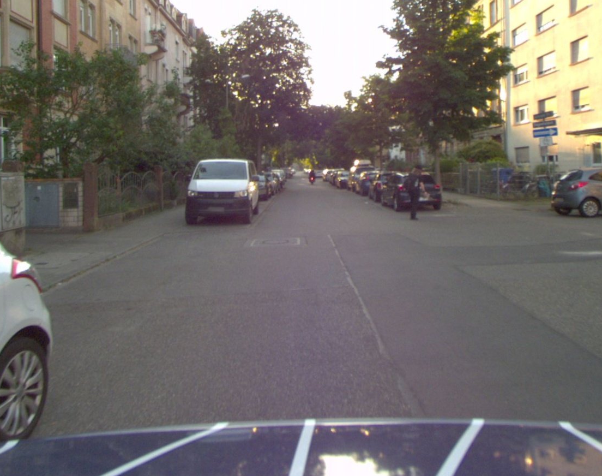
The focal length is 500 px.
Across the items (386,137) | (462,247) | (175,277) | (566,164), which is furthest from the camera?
(386,137)

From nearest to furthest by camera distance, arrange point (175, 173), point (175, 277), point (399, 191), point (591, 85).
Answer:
point (175, 277)
point (399, 191)
point (175, 173)
point (591, 85)

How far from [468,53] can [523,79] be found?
2065cm

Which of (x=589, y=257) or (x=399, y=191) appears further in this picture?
(x=399, y=191)

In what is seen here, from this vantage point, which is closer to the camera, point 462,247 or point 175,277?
point 175,277

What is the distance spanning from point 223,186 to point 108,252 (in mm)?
4700

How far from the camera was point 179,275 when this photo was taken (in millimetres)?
8192

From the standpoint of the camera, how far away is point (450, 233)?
1234cm

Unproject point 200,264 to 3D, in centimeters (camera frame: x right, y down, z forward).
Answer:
(-177, 43, 904)

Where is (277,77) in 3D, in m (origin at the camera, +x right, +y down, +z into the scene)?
(-1.93, -13.35, 39.86)

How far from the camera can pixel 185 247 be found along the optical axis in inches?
443

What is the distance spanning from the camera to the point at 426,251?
31.6 ft

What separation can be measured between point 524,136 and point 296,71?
1704cm

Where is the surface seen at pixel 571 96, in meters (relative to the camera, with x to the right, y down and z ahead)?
(15.55, -8.09, 27.28)

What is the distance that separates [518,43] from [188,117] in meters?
32.1

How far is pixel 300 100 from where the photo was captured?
37.5 metres

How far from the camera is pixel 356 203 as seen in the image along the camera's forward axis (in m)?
24.1

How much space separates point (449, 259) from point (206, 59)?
33425 mm

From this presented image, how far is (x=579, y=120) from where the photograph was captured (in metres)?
26.7

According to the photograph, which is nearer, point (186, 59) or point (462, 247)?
point (462, 247)

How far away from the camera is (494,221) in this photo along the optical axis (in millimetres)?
15125

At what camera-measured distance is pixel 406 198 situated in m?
15.1

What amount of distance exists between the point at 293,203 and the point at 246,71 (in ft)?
58.9
